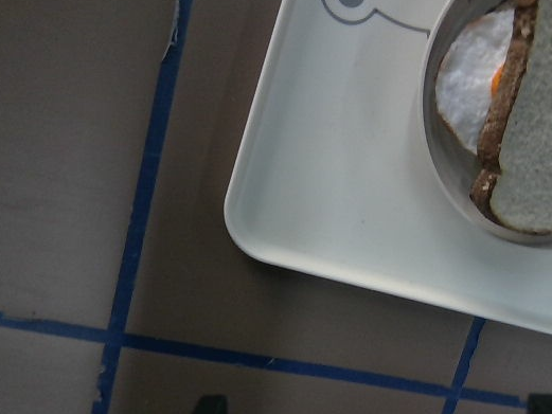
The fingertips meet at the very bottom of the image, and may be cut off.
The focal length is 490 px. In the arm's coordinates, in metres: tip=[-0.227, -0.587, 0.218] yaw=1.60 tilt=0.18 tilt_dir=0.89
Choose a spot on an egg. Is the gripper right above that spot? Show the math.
Egg: pixel (469, 73)
Going straight down, the gripper lands at: (315, 254)
Offset right in the picture ~ 0.095 m
Offset up in the picture ~ 0.119 m
Picture right, in the arm's axes = (cos(yaw), sin(yaw)) = (cos(1.60), sin(1.60)) = (-0.029, 1.000)
Picture up, in the arm's axes = (-sin(yaw), cos(yaw)) = (-1.000, -0.029)
Move = offset right * picture right + offset up * picture up = 0.095 * (-0.029, 1.000) + 0.119 * (-1.000, -0.029) = (-0.122, 0.092) m
Target = tip + move = (-0.227, -0.587) + (-0.122, 0.092) = (-0.349, -0.495) m
Distance to move = sqrt((-0.122)**2 + 0.092**2) = 0.153 m
Lined up (within 0.02 m)? 0.153 >= 0.02, so no
